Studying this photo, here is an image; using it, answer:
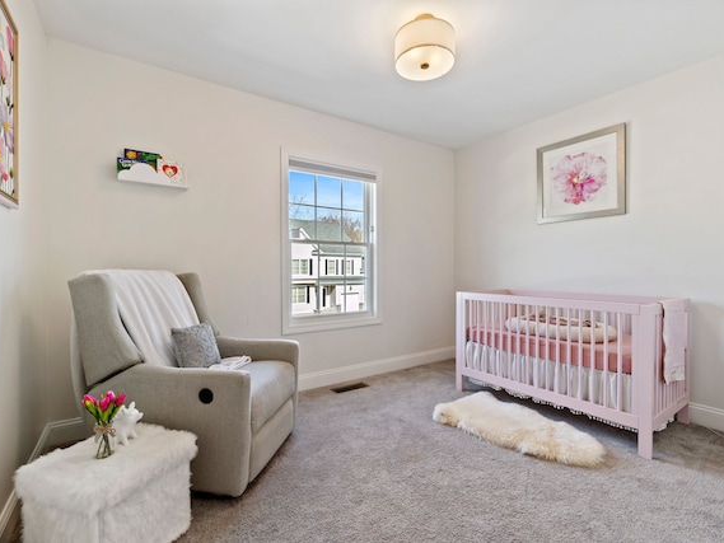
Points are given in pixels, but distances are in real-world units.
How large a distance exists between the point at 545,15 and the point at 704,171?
4.76 ft

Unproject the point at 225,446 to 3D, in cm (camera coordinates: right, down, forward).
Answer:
(-56, 72, 151)

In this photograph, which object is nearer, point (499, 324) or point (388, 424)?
point (388, 424)

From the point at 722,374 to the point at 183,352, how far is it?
10.4ft

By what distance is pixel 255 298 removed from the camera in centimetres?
276

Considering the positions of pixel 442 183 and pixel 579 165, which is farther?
pixel 442 183

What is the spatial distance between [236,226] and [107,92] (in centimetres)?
109

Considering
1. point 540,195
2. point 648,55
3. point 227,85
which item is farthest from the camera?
point 540,195

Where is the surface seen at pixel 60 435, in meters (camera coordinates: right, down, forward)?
(-1.73, 0.94, 2.12)

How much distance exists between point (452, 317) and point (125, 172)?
319 cm

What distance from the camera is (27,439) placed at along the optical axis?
5.71ft

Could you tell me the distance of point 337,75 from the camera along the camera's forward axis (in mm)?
2457

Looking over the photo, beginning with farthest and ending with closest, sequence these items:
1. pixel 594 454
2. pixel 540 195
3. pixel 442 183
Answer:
pixel 442 183, pixel 540 195, pixel 594 454

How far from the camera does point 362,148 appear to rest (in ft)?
10.9

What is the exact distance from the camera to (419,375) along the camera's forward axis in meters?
3.32

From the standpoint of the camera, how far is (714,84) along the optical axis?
2192 millimetres

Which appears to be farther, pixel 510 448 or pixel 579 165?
pixel 579 165

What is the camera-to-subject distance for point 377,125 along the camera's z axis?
3.30m

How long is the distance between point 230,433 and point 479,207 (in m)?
3.10

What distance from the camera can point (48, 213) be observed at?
211 centimetres

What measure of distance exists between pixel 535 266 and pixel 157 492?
10.1ft

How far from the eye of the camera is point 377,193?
3400 millimetres

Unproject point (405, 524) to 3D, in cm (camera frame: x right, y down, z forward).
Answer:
(17, 98, 140)
